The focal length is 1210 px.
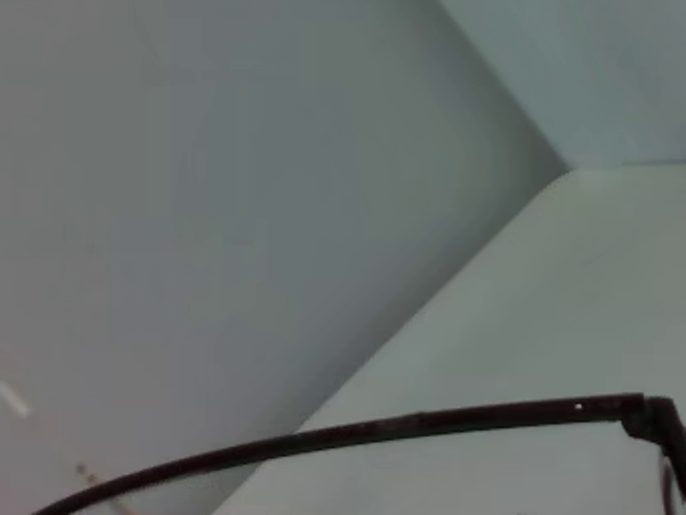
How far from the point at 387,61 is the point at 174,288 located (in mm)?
226

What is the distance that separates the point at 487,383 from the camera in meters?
0.71

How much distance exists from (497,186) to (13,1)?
37.6cm

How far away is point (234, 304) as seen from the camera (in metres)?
0.82

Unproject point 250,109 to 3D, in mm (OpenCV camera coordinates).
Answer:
(-62, -100, 825)

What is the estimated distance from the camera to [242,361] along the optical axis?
0.83m

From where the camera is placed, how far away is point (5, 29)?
2.459 feet

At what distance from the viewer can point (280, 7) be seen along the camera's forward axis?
83.2cm

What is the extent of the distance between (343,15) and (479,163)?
15.8 cm

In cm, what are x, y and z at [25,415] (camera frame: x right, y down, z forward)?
(-18.8, 9.3, 75.4)

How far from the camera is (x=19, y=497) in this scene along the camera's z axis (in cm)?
76.6

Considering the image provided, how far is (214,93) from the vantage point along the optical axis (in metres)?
0.81

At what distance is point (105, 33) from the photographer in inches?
30.64

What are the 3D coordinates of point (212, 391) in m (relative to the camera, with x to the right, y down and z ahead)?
(-0.085, 0.087, 0.811)

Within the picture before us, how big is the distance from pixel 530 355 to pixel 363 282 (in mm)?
193

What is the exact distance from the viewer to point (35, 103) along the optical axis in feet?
2.50

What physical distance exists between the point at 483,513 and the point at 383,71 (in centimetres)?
37.9

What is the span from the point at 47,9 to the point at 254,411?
0.964ft
